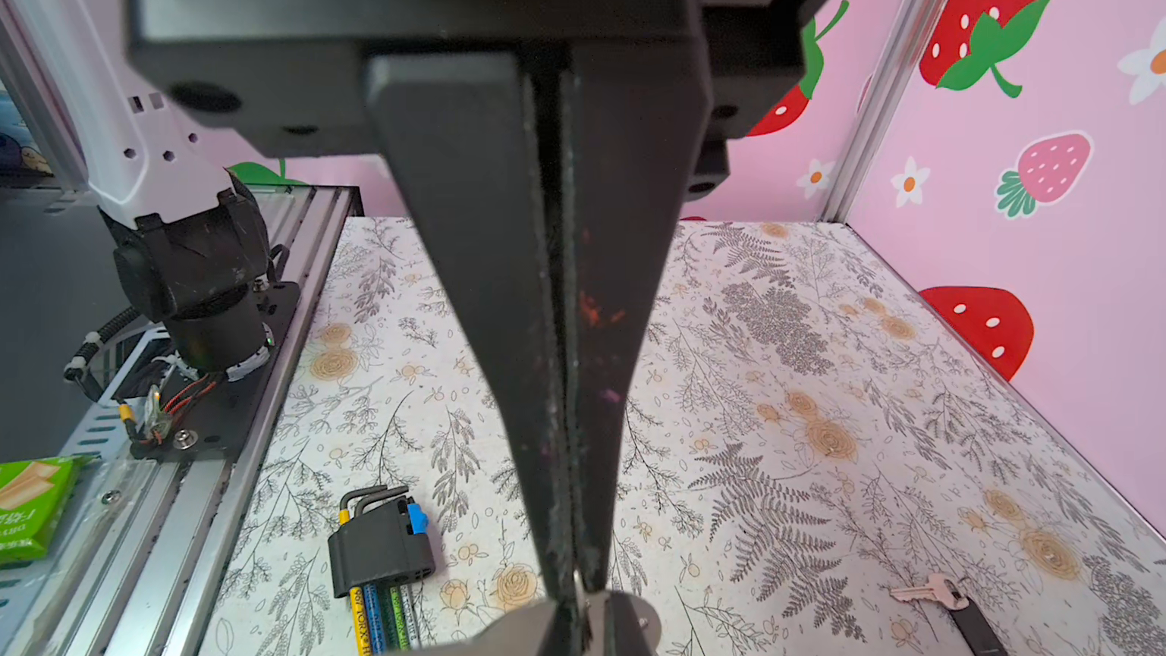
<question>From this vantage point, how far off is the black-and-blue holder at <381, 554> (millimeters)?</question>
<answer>Close to 319 millimeters.</answer>
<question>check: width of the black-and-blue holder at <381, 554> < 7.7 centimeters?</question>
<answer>yes</answer>
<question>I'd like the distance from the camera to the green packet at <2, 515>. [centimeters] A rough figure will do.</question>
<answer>Around 32 centimeters.</answer>
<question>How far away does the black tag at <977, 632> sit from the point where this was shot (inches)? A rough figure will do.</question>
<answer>Depth: 14 inches.</answer>
